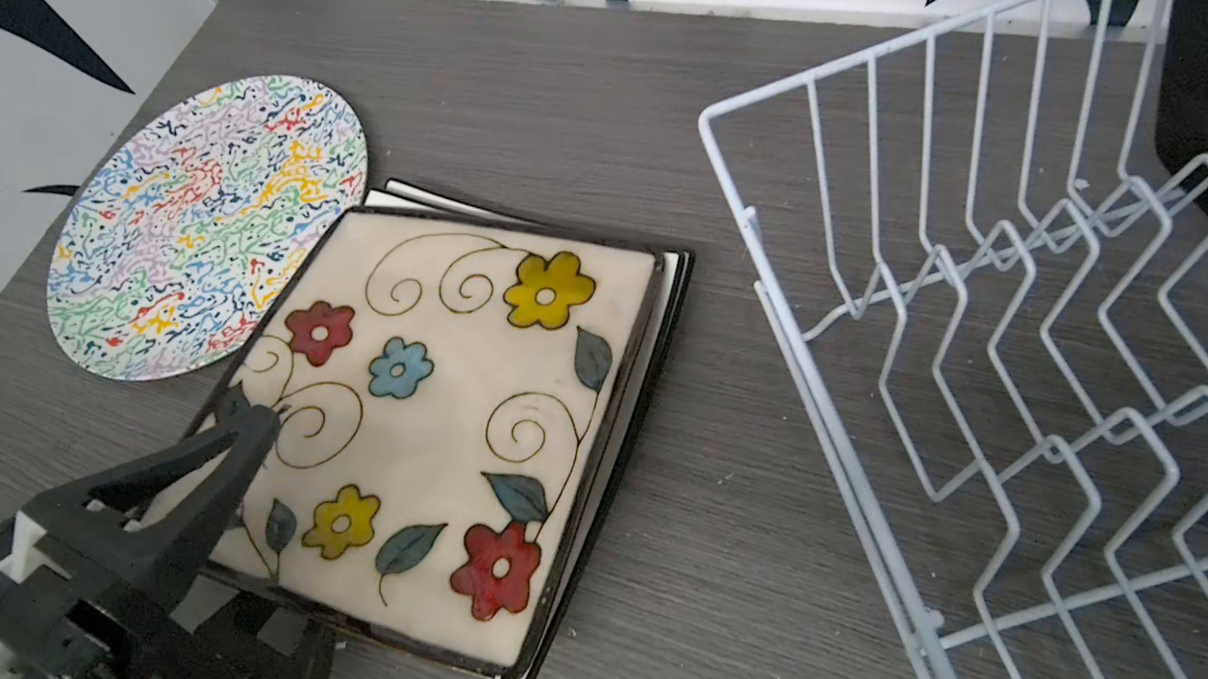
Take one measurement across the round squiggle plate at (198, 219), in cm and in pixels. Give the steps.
Physical size ≈ 25.4 cm
Edges: (83, 367), (311, 80)
Size in pixels = sqrt((311 - 83)^2 + (367 - 80)^2) = 367 px
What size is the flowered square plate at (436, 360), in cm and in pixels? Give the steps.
Physical size ≈ 20.8 cm
Edges: (342, 624), (483, 223)
Size in pixels = sqrt((483 - 342)^2 + (624 - 223)^2) = 425 px
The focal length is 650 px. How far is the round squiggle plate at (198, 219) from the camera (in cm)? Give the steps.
Depth = focal length * physical size / size in pixels = 650 * 25.4 / 367 = 45.0 cm
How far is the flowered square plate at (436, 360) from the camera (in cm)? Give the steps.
Depth = focal length * physical size / size in pixels = 650 * 20.8 / 425 = 31.8 cm
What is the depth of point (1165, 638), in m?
0.254
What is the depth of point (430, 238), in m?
0.382
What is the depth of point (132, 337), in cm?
44.0
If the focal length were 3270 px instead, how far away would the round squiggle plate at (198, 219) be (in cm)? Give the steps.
Depth = focal length * physical size / size in pixels = 3270 * 25.4 / 367 = 226.3 cm
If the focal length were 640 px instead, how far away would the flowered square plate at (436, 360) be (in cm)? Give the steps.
Depth = focal length * physical size / size in pixels = 640 * 20.8 / 425 = 31.3 cm
